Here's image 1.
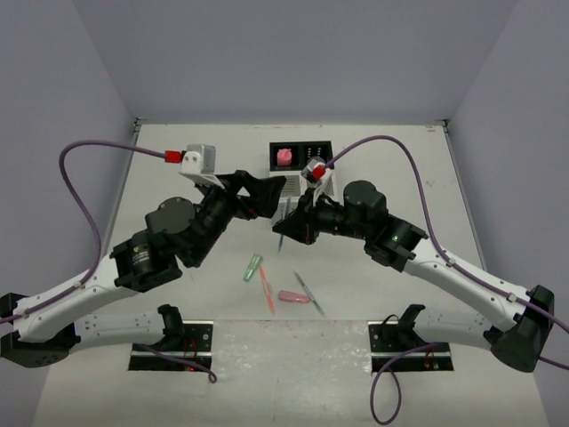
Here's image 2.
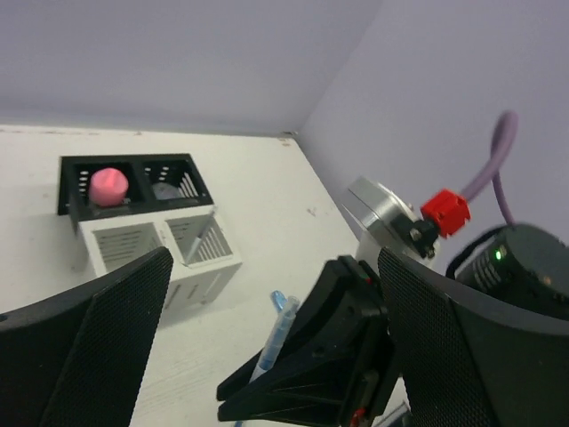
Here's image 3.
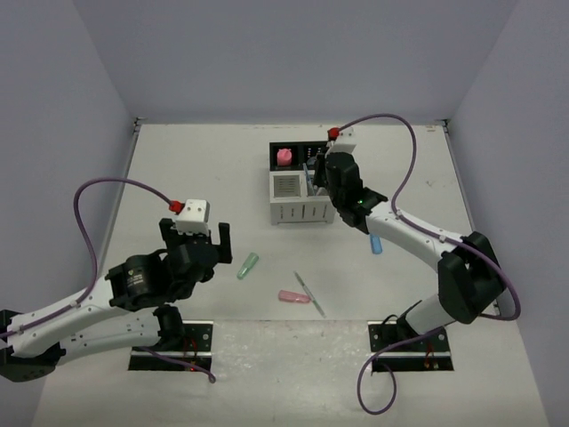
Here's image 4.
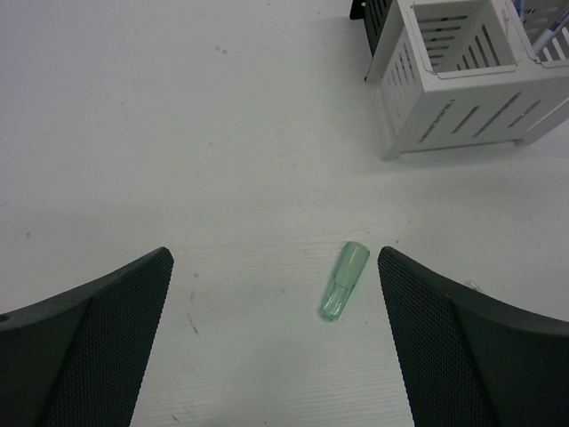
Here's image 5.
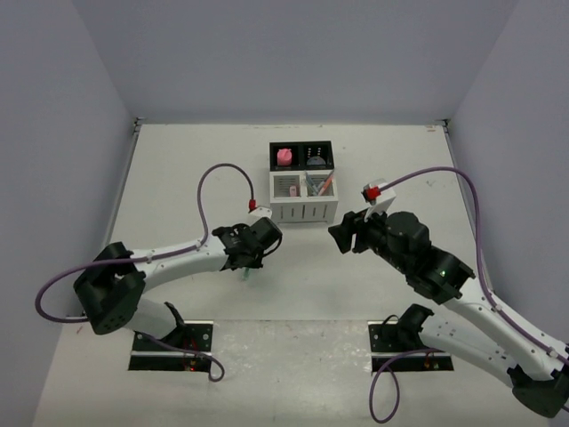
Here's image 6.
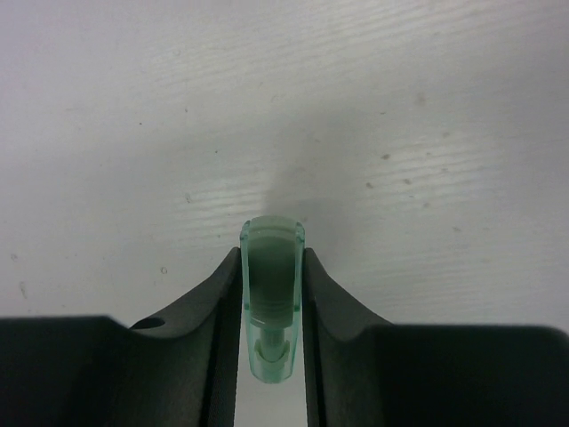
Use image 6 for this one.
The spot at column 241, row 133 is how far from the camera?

6.5 in.

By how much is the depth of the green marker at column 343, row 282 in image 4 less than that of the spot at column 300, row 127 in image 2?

27.6 in.

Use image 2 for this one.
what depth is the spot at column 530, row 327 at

2.7 in.

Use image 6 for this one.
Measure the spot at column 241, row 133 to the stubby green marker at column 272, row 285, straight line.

2.9 in.

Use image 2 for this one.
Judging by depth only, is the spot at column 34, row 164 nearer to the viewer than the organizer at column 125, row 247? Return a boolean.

False

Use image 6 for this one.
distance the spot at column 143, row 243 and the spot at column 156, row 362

6.1 in.

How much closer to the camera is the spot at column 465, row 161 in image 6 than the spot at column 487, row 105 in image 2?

20.0 in.

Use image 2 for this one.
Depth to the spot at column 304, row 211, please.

33.3 in.

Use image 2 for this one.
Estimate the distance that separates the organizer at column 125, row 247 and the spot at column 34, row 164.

10.0 in.

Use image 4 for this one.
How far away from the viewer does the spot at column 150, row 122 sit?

16.3 in.

